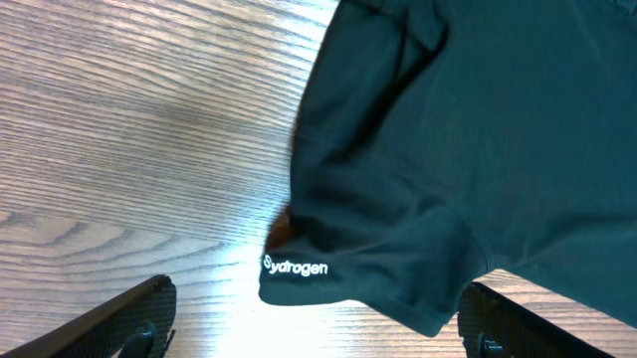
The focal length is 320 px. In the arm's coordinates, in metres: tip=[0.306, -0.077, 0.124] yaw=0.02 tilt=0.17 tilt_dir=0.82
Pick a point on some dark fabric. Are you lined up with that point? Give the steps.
Dark fabric: at (463, 178)
Going straight down, the gripper lands at: (295, 168)
Error right in the picture ≈ 0.124 m
Error up in the picture ≈ -0.012 m
Picture right, in the arm's axes = (cos(yaw), sin(yaw)) = (cos(0.02), sin(0.02)) = (1.000, 0.020)
Picture up, in the arm's axes = (-sin(yaw), cos(yaw)) = (-0.020, 1.000)
Move = error right × picture right + error up × picture up = 0.124 × (1.000, 0.020) + (-0.012) × (-0.020, 1.000) = (0.124, -0.010) m
Goal = tip + move = (0.306, -0.077) + (0.124, -0.010) = (0.430, -0.087) m
Distance to move = √(0.124² + (-0.010)²) = 0.124 m
Lined up (within 0.02 m)? 0.124 ≥ 0.02, so no
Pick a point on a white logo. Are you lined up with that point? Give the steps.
White logo: at (306, 268)
Going straight down, the gripper lands at: (295, 168)
Error right in the picture ≈ 0.007 m
Error up in the picture ≈ -0.074 m
Picture right, in the arm's axes = (cos(yaw), sin(yaw)) = (cos(0.02), sin(0.02)) = (1.000, 0.020)
Picture up, in the arm's axes = (-sin(yaw), cos(yaw)) = (-0.020, 1.000)
Move = error right × picture right + error up × picture up = 0.007 × (1.000, 0.020) + (-0.074) × (-0.020, 1.000) = (0.008, -0.074) m
Goal = tip + move = (0.306, -0.077) + (0.008, -0.074) = (0.314, -0.151) m
Distance to move = √(0.008² + (-0.074)²) = 0.074 m
Lined up (within 0.02 m)? 0.074 ≥ 0.02, so no
